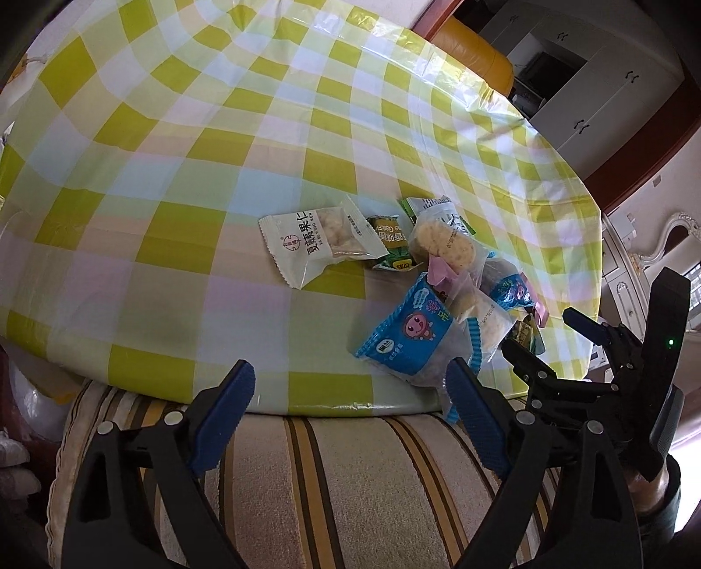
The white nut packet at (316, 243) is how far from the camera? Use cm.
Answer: 18.2 centimeters
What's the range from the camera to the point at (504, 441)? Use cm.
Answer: 6.1 centimeters
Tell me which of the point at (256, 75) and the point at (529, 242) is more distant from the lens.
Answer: The point at (529, 242)
